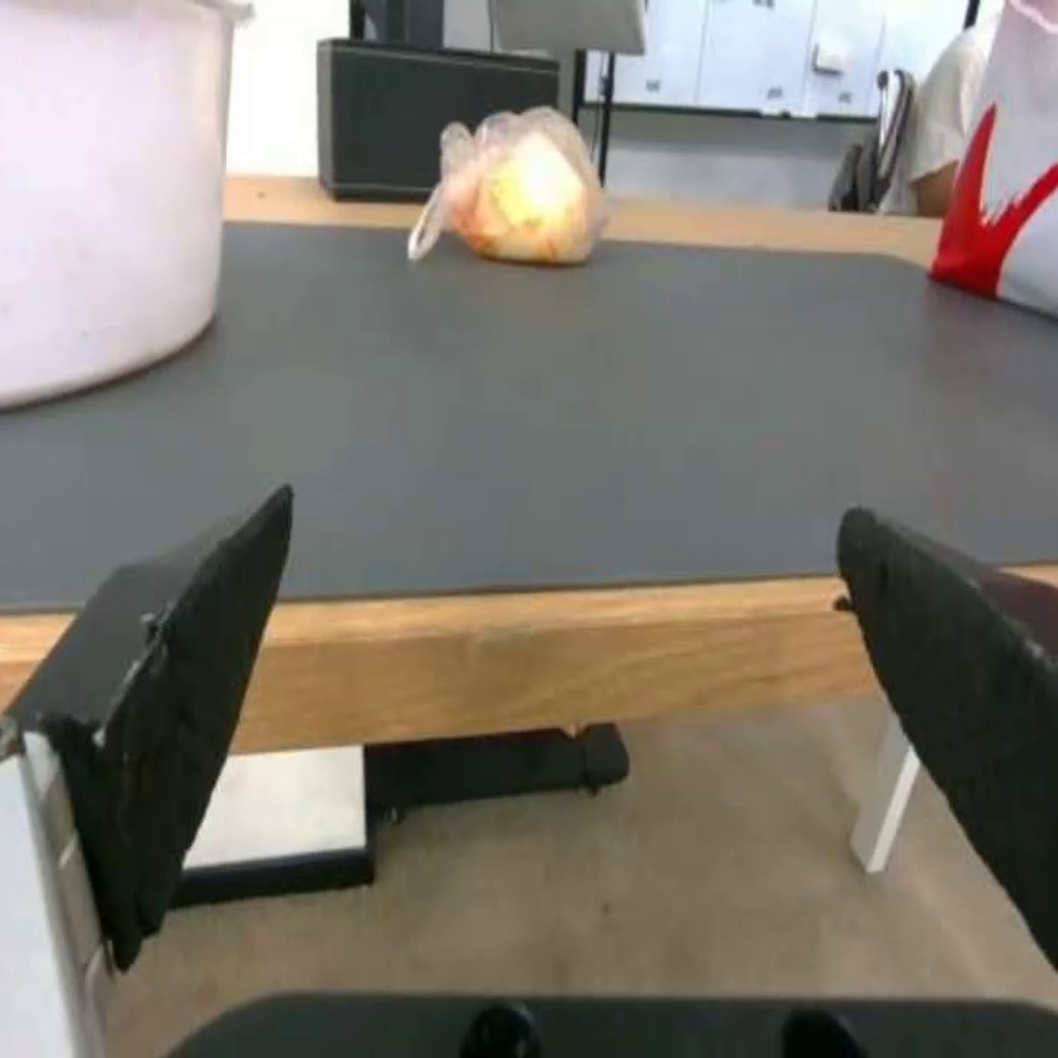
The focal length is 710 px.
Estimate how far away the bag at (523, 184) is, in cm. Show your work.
True size ≈ 10.0 cm
Edge pixels: (440, 182), (600, 187)
Apparent size = √((600 − 440)² + (187 − 182)²) = 160 px
Distance from the camera = focal length × true size ÷ apparent size = 710 × 10.0 ÷ 160 = 44.4 cm
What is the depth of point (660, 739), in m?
1.365
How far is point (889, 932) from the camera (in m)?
1.091
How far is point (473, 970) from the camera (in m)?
0.988
